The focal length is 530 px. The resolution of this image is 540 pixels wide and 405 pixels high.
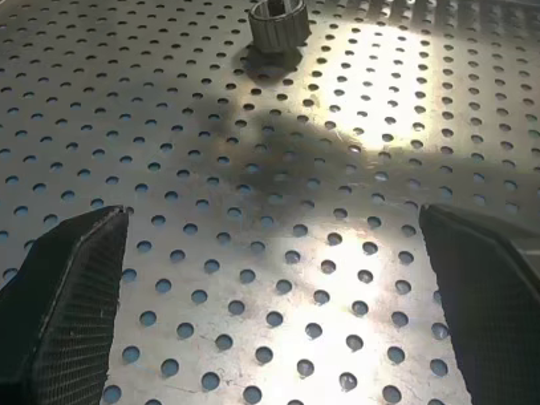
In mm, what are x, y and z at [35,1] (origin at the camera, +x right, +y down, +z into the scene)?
(-165, -141, 343)

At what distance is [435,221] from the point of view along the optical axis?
0.103m

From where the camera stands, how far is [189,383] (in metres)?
0.175

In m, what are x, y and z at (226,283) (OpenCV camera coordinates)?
(-0.017, 0.032, 0.203)

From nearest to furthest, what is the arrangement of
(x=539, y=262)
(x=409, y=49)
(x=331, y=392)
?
(x=539, y=262) → (x=331, y=392) → (x=409, y=49)

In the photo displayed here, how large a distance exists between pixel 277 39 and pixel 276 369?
0.657ft

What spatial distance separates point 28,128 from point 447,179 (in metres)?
0.210

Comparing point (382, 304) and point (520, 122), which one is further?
point (520, 122)

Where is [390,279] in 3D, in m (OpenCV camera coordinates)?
(0.047, 0.031, 0.213)

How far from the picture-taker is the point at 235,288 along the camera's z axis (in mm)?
202

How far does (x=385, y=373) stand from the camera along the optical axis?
18.5 centimetres

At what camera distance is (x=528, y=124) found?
0.289 metres

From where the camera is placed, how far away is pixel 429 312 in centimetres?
20.3

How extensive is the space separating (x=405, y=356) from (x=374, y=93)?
15.8cm

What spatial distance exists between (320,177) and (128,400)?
13.1cm

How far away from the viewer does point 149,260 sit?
207mm

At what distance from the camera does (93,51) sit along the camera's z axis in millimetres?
305

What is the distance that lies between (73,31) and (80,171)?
5.24 inches

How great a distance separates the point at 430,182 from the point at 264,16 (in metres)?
0.146

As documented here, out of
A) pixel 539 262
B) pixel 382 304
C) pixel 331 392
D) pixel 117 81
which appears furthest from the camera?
pixel 117 81

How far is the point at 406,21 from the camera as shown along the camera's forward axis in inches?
13.96

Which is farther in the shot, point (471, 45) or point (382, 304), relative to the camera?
point (471, 45)

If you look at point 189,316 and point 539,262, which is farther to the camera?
point 189,316
